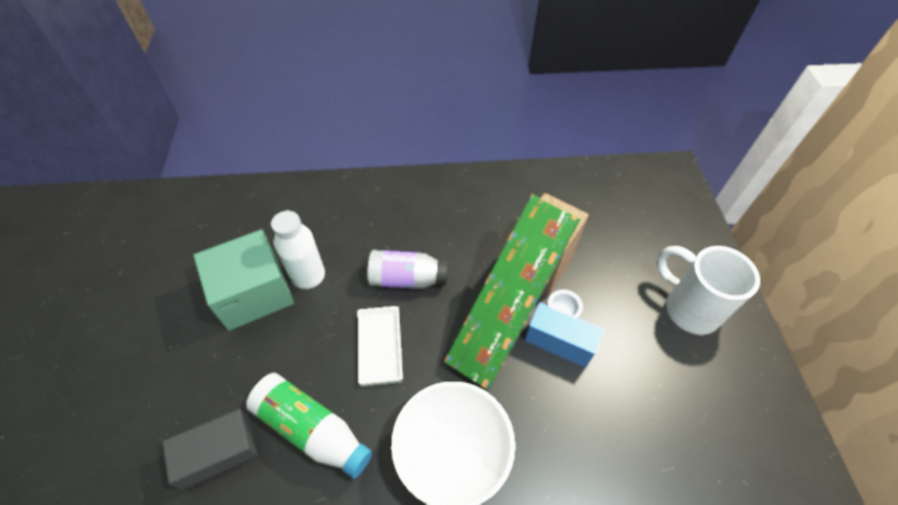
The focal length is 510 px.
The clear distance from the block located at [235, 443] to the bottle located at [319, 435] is 0.6 centimetres.
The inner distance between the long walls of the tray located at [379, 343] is 4.4 centimetres.
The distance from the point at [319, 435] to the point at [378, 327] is 15.1 centimetres.
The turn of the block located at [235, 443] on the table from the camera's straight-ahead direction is 64°.
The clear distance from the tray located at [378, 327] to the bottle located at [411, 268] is 2.6 centimetres.
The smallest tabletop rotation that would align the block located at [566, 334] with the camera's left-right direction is 26°.
